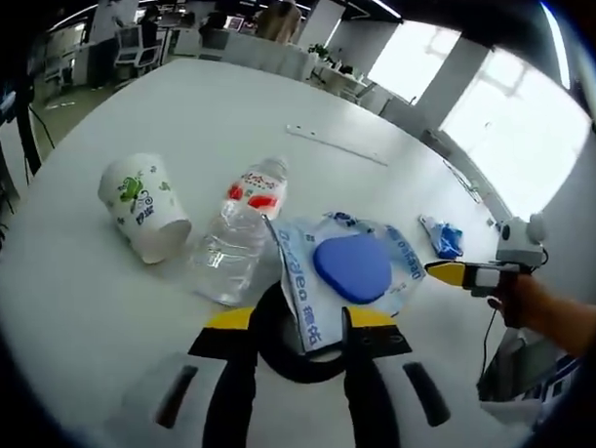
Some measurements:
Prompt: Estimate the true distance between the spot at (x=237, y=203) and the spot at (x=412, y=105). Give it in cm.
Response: about 350.4 cm

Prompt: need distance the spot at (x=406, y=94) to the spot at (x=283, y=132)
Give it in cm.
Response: about 356.6 cm

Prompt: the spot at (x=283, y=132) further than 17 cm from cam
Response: yes

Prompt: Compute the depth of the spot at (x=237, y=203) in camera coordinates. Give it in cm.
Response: about 15.9 cm

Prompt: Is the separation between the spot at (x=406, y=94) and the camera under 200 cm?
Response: no

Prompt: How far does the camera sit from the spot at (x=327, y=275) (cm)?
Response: about 17.1 cm

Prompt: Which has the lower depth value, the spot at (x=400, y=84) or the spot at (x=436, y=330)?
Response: the spot at (x=436, y=330)

